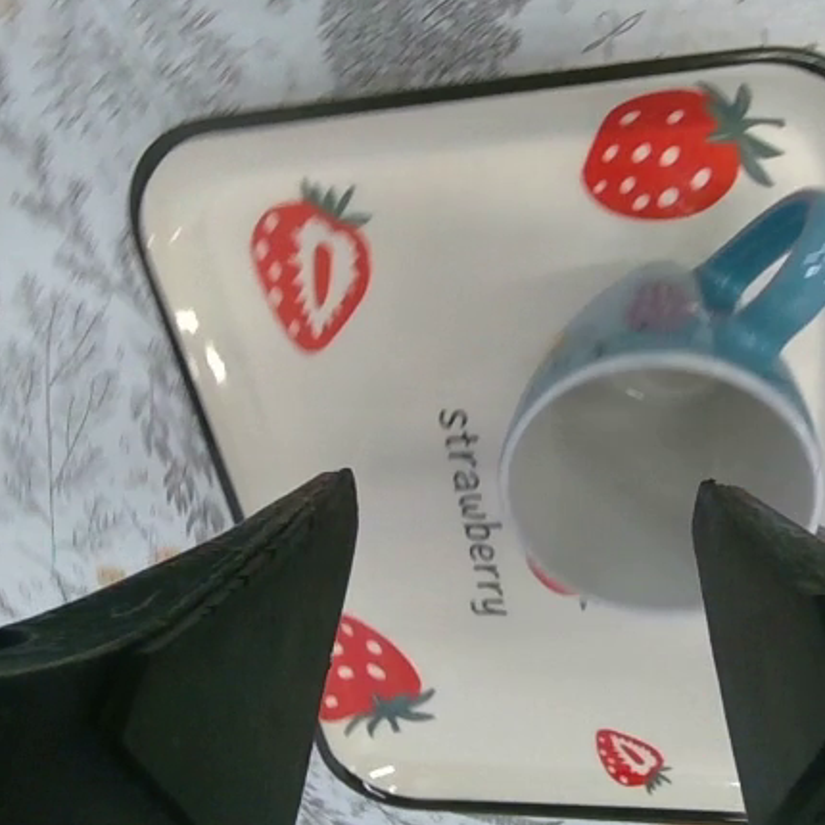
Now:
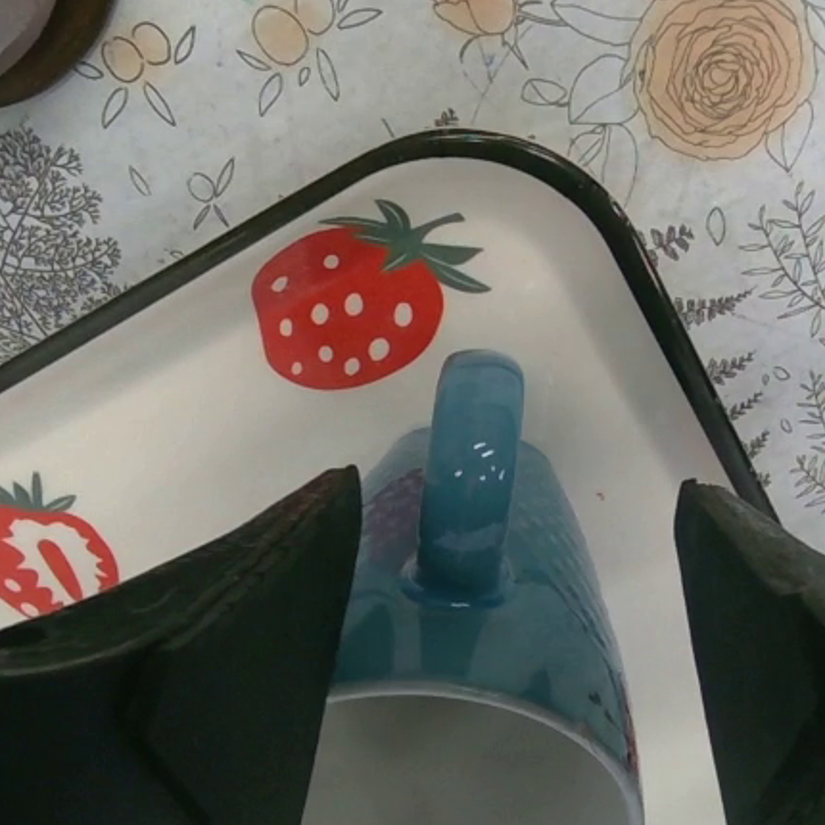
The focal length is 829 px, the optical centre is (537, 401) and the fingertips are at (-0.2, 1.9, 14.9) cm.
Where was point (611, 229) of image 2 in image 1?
out of view
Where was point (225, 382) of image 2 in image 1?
[539, 175]
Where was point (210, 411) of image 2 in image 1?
[513, 190]
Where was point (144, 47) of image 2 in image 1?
out of view
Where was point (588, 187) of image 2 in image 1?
out of view
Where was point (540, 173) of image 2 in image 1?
out of view
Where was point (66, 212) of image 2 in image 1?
out of view
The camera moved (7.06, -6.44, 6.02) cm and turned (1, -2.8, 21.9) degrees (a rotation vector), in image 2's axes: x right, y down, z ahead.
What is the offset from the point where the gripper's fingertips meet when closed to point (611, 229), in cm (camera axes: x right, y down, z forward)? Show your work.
Match in image 1: out of view, so can't triangulate
Depth ≈ 18.6 cm
Right of the camera = (x − centre x) × depth / focal length = (611 − 537) × 18.6 / 829 = 1.7 cm
Down from the camera = (y − centre y) × depth / focal length = (229 − 401) × 18.6 / 829 = -3.9 cm
From the fingertips = (right, down, depth) − fingertips = (1.7, -3.9, 18.6) − (-0.2, 1.9, 14.9) = (1.9, -5.8, 3.7) cm
Would closing now pinch that exact spot? no
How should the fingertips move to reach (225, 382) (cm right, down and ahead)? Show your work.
Match in image 1: (539, 175)
Lens distortion: small
With the camera's turn undone = (539, 175) rotated by (-1, 2.8, -21.9) degrees = (497, 198)
Shift in x = 497 − 225 = 272 px
Pixels from centre = 497 − 537 = -40 px
Depth = (focal length × move right − pixels from centre × move ahead) / shift = (829 × 7.06 − (-40) × 6.02) / 272 = (5852.74 − (-240.8)) / 272 = 6093.54 / 272 = 22.4 cm
Right of the camera = (x − centre x) × depth / focal length = (225 − 537) × 22.4 / 829 = -8.4 cm
Down from the camera = (y − centre y) × depth / focal length = (382 − 401) × 22.4 / 829 = -0.5 cm
From the fingertips = (right, down, depth) − fingertips = (-8.4, -0.5, 22.4) − (-0.2, 1.9, 14.9) = (-8.2, -2.4, 7.5) cm
Would closing now pinch that exact spot? no
